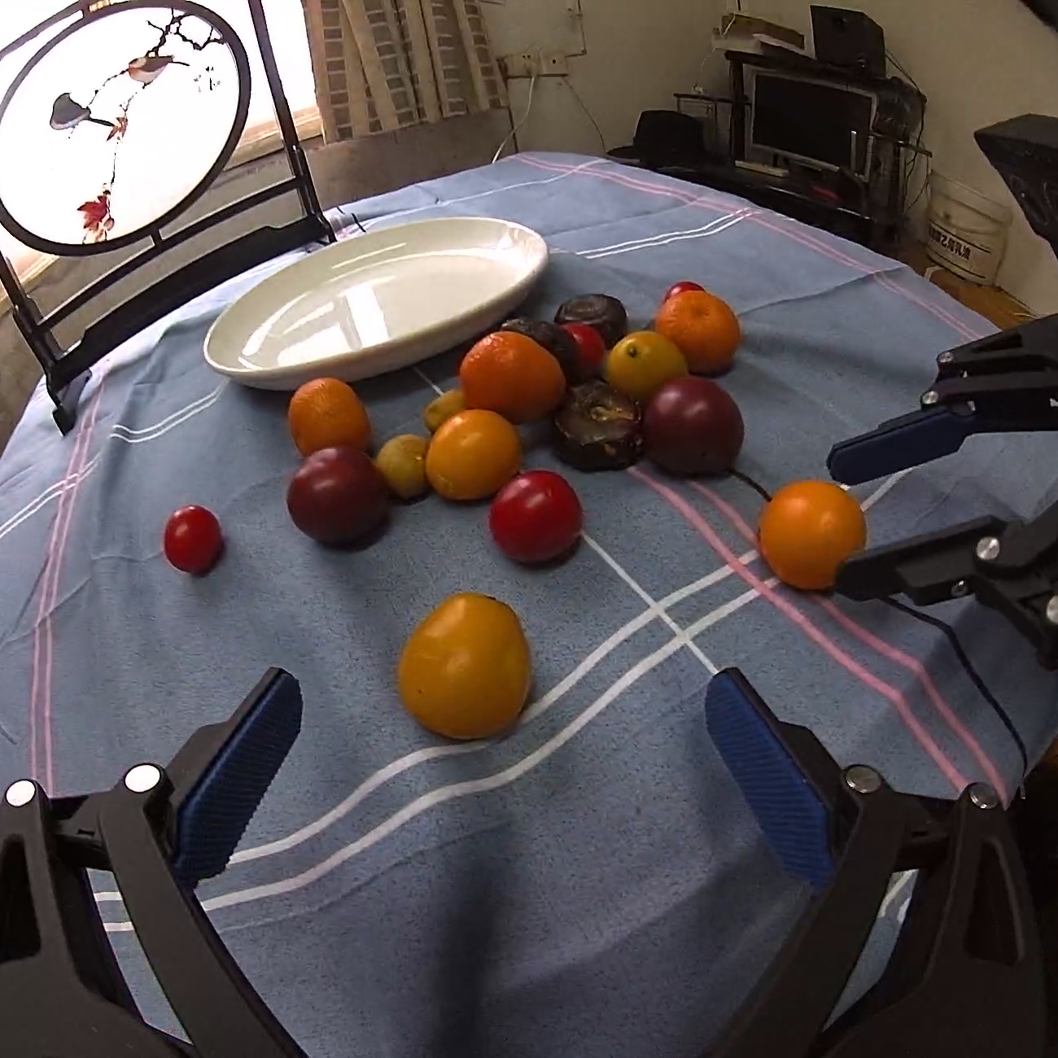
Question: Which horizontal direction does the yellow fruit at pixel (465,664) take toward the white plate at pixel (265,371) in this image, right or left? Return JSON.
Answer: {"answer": "left"}

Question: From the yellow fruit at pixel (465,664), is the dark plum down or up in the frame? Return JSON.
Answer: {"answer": "up"}

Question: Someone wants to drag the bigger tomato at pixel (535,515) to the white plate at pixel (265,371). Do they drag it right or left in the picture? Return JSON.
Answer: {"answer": "left"}

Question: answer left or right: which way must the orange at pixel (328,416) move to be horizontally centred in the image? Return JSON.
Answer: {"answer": "right"}

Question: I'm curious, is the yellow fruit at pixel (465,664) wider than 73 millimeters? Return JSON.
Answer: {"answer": false}

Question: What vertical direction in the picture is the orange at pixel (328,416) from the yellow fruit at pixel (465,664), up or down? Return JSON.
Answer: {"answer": "up"}

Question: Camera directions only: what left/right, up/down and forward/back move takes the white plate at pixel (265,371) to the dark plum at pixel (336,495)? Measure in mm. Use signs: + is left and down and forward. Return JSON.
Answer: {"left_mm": -66, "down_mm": 74, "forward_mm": -60}

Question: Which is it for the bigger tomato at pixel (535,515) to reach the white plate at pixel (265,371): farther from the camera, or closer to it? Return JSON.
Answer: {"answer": "farther"}

